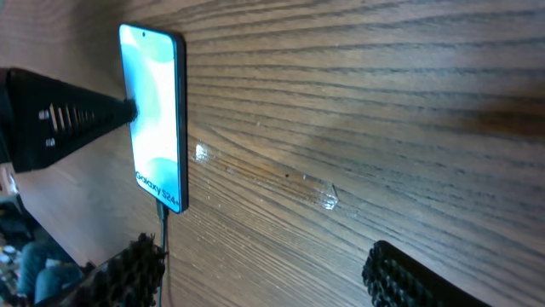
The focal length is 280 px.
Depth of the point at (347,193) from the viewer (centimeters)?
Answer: 15.6 centimeters.
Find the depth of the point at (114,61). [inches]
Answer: 10.0 inches.
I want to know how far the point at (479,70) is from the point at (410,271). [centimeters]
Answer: 8.5 centimeters.
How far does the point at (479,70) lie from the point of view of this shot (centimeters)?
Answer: 10.6 centimeters.
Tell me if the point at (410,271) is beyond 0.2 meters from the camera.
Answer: No.
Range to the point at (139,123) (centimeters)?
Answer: 24.6 centimeters.
